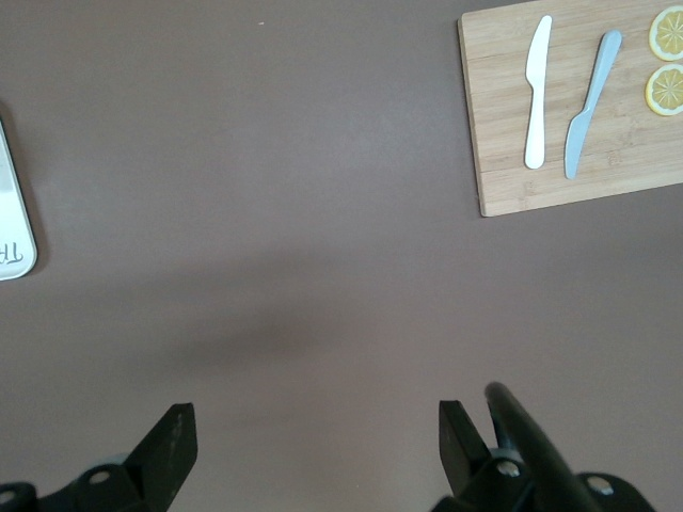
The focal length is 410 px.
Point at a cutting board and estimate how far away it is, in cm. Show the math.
Pixel: (632, 154)
Endpoints: (468, 114), (643, 92)
Size in pixels = √((643 − 468)² + (114 − 92)²) = 176 px
Actual size ≈ 21.1 cm
Distance from the camera = focal length × actual size ÷ size in pixels = 410 × 21.1 ÷ 176 = 49.2 cm
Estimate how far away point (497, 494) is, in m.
0.094
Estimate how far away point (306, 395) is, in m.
0.545
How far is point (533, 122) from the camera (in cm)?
48.7
